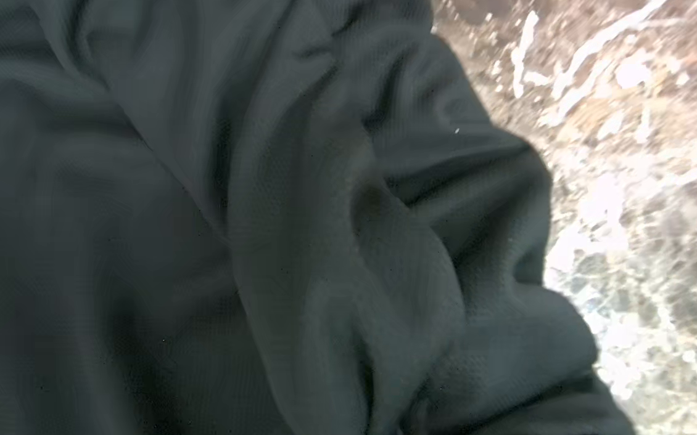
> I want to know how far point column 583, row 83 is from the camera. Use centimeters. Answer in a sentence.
The z-distance from the camera to point column 583, row 83 is 18cm.
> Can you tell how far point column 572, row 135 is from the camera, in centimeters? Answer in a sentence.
Along the camera's viewing axis, point column 572, row 135 is 18cm out.
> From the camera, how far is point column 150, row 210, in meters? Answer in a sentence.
Along the camera's viewing axis, point column 150, row 210 is 0.16m out.
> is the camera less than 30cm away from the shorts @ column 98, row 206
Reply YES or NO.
YES
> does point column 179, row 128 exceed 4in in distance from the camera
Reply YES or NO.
YES
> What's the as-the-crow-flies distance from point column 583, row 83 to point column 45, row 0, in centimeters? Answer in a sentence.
As the crow flies, point column 583, row 83 to point column 45, row 0 is 22cm.
